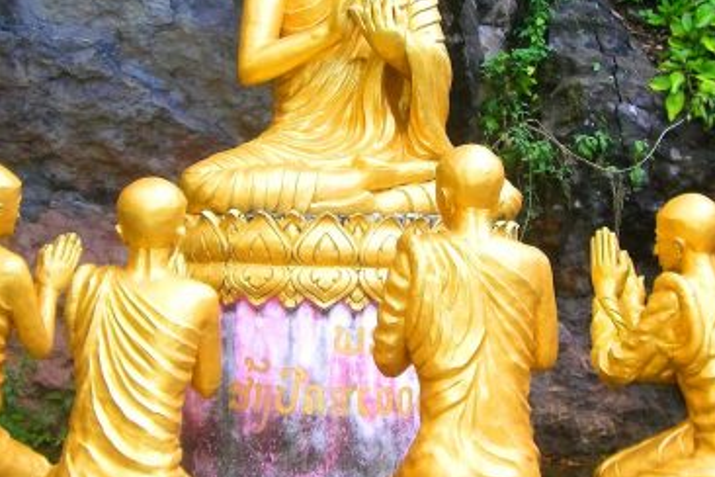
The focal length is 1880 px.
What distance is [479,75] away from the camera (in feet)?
32.7

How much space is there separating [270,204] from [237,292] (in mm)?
349

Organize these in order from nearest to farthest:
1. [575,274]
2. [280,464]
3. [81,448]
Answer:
[81,448] → [280,464] → [575,274]

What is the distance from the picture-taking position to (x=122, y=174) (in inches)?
383

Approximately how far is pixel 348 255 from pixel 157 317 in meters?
1.26

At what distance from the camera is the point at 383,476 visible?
6962 mm

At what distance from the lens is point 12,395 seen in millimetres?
9051

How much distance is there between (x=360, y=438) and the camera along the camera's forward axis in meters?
6.95

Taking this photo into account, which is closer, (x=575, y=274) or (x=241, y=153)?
(x=241, y=153)

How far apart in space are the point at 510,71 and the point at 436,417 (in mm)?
4529

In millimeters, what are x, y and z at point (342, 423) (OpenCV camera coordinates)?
(-54, 680, 6931)

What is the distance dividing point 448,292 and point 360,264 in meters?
1.21

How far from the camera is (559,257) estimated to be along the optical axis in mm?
9692

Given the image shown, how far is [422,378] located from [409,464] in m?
0.27

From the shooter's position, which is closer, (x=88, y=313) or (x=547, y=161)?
(x=88, y=313)

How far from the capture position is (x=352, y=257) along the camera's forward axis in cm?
693

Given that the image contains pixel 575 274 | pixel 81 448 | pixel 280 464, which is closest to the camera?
pixel 81 448

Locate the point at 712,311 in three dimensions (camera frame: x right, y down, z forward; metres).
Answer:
(1.20, 0.25, 6.40)

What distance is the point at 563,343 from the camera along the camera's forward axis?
9508 mm

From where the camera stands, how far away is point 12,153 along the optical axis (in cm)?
958

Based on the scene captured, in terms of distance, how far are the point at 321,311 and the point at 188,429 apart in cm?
69

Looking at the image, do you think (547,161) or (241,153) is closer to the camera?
(241,153)

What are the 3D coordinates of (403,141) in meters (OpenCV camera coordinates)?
(0.18, -0.39, 7.51)
